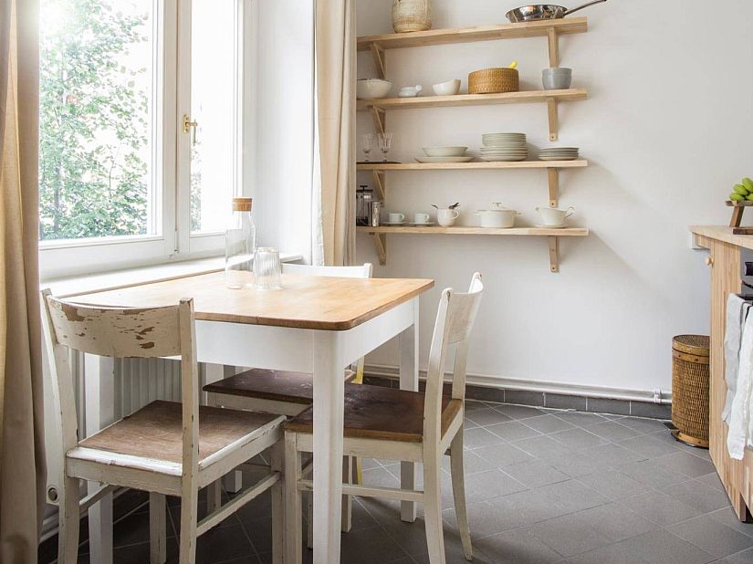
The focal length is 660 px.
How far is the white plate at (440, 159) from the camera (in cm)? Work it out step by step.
Edges: (415, 159), (472, 159)
Physical span: about 29.9 cm
Span in the image = 472 - 415 = 57 px
Distance from the camera = focal length * physical span / span in the image = 660 * 29.9 / 57 = 346.2 cm
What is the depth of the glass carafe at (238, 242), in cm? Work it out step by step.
Edges: (240, 197), (240, 288)
Physical span: about 28.9 cm
Span in the image = 288 - 197 = 91 px
Distance from the camera = focal length * physical span / span in the image = 660 * 28.9 / 91 = 209.6 cm
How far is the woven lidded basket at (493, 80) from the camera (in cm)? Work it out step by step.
Edges: (467, 82), (519, 79)
Physical span: about 26.0 cm
Span in the image = sqrt((519 - 467)^2 + (82 - 79)^2) = 52 px
Distance from the camera = focal length * physical span / span in the image = 660 * 26.0 / 52 = 330.0 cm
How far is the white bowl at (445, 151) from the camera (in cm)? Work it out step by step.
Edges: (423, 151), (467, 151)
Physical span: about 23.3 cm
Span in the image = 467 - 423 = 44 px
Distance from the camera = focal length * physical span / span in the image = 660 * 23.3 / 44 = 349.5 cm
